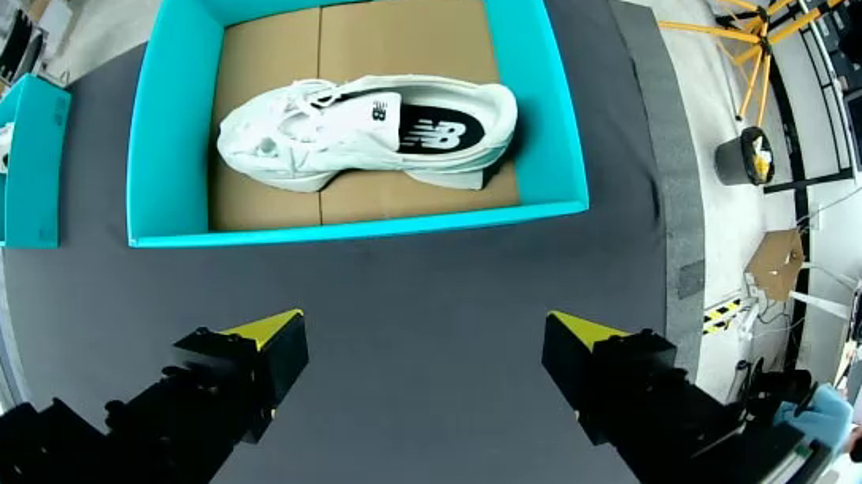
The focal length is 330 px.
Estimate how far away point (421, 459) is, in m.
0.317
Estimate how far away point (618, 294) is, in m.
0.350
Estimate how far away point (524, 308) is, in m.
0.343
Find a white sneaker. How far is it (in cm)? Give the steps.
Pixel: (365, 137)
Endpoints: (365, 77), (367, 170)
Size in the image = sqrt((367 - 365)^2 + (170 - 77)^2) = 93 px
Actual size ≈ 7.7 cm
Distance = focal length * actual size / size in the image = 330 * 7.7 / 93 = 27.3 cm
